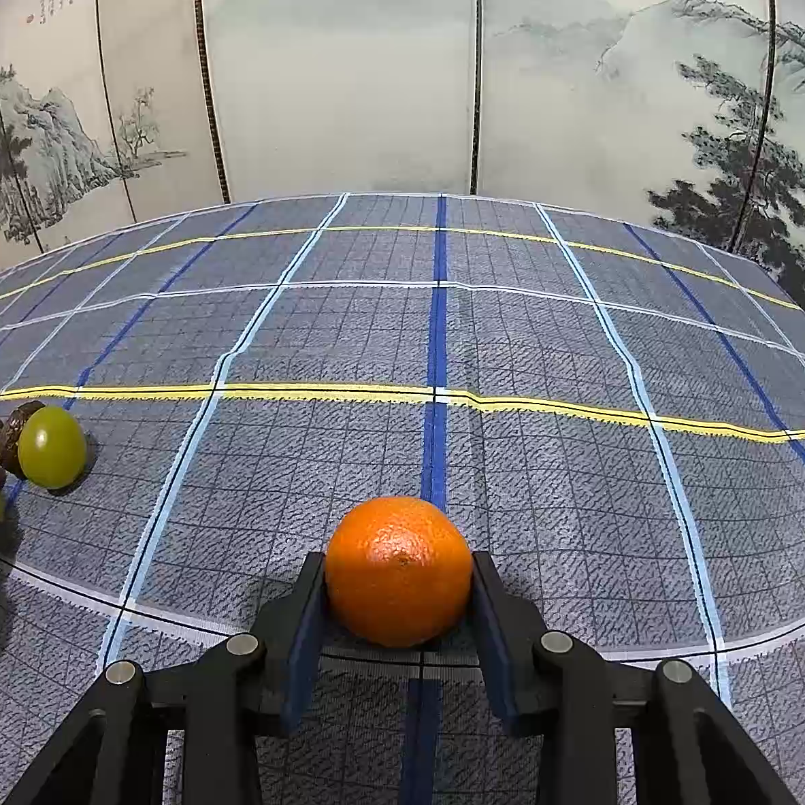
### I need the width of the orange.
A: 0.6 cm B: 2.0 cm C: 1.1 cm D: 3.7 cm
D

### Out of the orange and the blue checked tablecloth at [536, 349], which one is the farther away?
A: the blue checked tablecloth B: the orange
A

